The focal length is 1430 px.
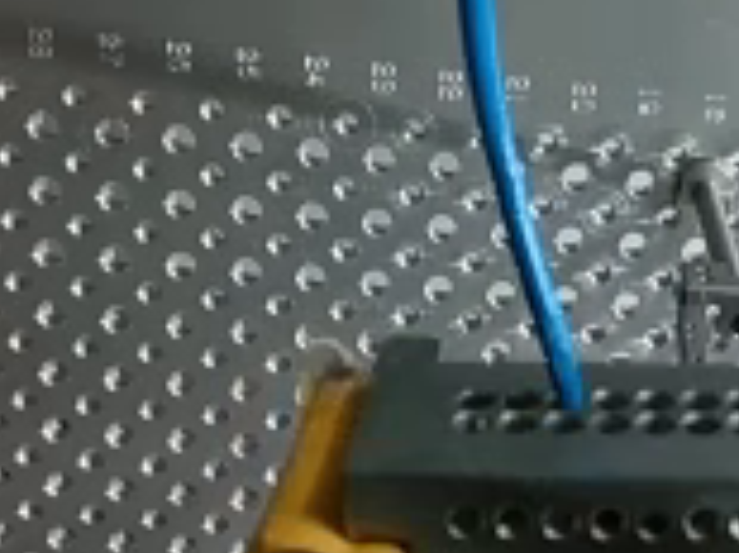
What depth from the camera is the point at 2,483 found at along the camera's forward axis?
1.695 ft

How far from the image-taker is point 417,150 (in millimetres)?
460

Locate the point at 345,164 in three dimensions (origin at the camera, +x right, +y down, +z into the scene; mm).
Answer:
(-7, -35, 465)

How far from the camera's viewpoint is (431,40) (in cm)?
44.9

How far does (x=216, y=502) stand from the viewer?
0.507 meters

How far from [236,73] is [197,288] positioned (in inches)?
2.82

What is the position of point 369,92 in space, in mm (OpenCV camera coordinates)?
(0, -57, 457)

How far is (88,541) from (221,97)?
166mm

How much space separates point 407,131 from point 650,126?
76 millimetres

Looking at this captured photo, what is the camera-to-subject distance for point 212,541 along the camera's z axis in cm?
51.2

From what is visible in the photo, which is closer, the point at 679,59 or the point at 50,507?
the point at 679,59

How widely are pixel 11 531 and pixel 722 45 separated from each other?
29.4 cm

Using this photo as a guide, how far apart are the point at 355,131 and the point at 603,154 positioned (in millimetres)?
78

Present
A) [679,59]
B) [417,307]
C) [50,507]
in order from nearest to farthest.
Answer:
[679,59]
[417,307]
[50,507]

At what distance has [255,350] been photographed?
0.488 meters

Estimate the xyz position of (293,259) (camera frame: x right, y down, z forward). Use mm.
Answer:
(-24, -5, 477)

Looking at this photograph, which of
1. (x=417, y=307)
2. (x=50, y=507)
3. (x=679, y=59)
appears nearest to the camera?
(x=679, y=59)

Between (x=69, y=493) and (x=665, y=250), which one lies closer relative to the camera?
(x=665, y=250)

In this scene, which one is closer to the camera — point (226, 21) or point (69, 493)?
point (226, 21)

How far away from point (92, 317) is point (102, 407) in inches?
1.27

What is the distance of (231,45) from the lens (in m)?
0.459

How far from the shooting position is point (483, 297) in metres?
0.471

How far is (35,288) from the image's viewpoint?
49.3 cm
